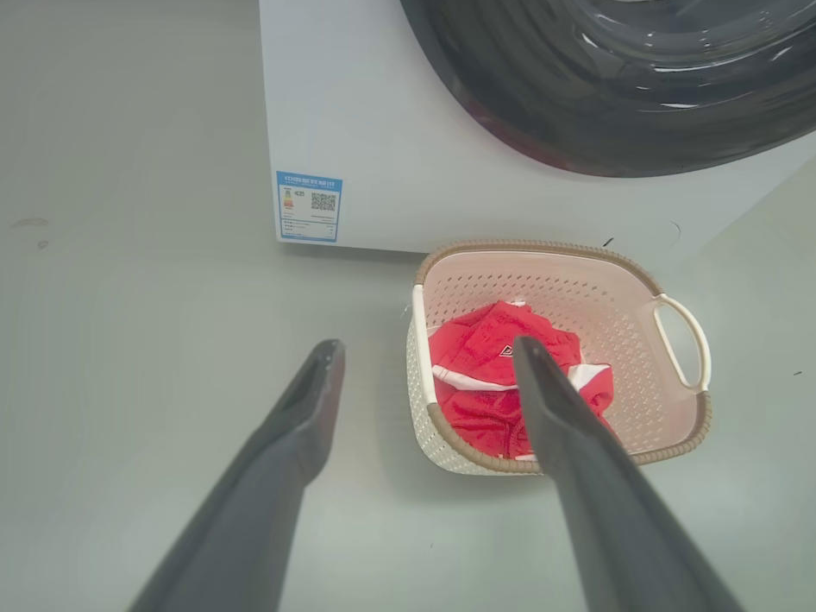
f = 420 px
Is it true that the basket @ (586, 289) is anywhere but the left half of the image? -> yes
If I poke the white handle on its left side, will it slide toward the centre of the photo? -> no
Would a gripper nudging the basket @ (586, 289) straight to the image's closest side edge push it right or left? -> right
